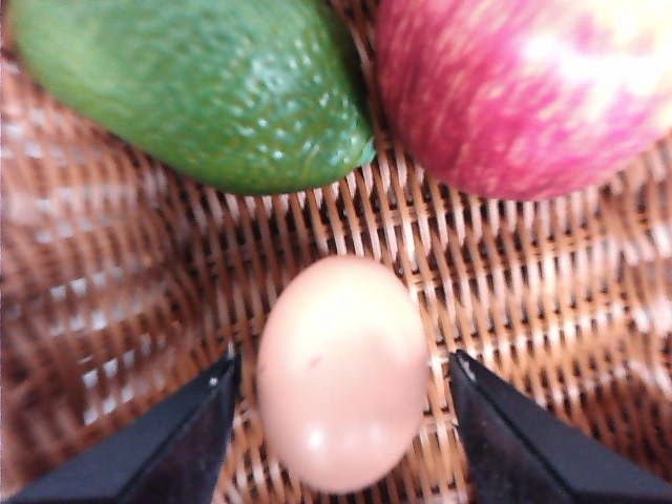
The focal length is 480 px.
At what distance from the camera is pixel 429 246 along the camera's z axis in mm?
146

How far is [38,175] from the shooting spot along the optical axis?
109 mm

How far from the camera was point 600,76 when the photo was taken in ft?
0.246

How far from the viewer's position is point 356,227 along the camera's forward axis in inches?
5.69

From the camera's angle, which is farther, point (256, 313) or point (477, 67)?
point (256, 313)

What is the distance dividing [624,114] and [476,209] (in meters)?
0.067

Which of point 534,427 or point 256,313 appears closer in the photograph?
point 534,427

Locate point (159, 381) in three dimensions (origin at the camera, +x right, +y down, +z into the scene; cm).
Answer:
(-5.0, 3.5, 12.7)

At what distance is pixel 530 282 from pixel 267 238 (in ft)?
0.269

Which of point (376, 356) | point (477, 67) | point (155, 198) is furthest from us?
point (155, 198)

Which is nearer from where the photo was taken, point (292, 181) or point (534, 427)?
point (534, 427)

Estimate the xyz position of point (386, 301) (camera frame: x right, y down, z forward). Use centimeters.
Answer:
(0.9, 1.2, 11.1)

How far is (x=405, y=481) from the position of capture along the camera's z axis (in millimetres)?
151

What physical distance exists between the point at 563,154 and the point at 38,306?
11.1cm

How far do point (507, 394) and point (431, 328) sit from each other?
4.8 cm

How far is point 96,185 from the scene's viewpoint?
0.401 ft

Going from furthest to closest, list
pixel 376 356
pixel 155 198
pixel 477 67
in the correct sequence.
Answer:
pixel 155 198
pixel 376 356
pixel 477 67

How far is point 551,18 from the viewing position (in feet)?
0.240

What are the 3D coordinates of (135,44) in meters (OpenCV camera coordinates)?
(-0.040, -0.038, 0.089)

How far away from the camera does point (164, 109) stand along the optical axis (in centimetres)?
9.4

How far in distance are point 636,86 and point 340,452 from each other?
9.2 cm

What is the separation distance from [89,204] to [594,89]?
0.113 meters

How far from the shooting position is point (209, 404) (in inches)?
3.93
